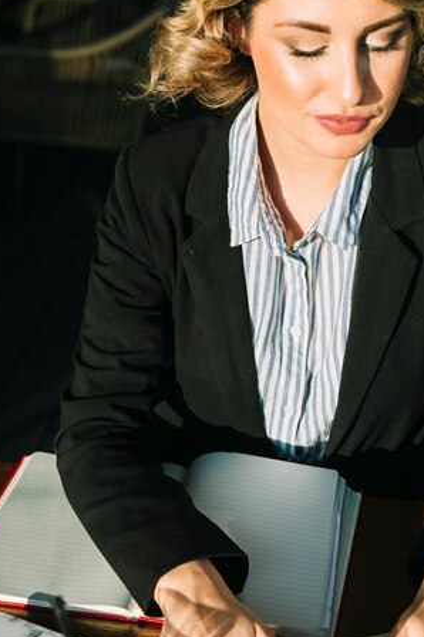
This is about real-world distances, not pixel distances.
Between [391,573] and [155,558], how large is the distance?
25 centimetres

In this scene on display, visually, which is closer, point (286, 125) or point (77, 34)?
point (286, 125)

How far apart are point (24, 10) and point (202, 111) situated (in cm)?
273

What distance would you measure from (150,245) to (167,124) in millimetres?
205

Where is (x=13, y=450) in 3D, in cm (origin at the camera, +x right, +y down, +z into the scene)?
(-49, 33, 314)

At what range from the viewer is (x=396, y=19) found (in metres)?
1.42

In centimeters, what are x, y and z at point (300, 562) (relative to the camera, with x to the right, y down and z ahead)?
(10, 26, 135)

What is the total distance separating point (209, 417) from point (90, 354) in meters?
0.20

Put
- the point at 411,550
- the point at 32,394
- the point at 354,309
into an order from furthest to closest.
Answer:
the point at 32,394, the point at 354,309, the point at 411,550

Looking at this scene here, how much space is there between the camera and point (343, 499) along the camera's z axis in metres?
1.46

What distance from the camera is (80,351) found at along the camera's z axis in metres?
1.64

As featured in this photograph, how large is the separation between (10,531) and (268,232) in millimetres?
513

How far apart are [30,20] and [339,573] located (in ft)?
10.4

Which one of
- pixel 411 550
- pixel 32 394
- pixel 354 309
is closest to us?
pixel 411 550

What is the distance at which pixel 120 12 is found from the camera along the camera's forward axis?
4003mm

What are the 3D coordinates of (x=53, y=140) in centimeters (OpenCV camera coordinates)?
(-46, -52, 372)

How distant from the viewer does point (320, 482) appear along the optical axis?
147 cm

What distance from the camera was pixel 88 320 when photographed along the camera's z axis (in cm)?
164

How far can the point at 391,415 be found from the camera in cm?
168

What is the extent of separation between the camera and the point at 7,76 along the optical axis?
3664 millimetres

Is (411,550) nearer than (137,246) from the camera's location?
Yes

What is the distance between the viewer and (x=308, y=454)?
168 cm

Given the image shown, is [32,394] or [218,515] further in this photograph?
[32,394]
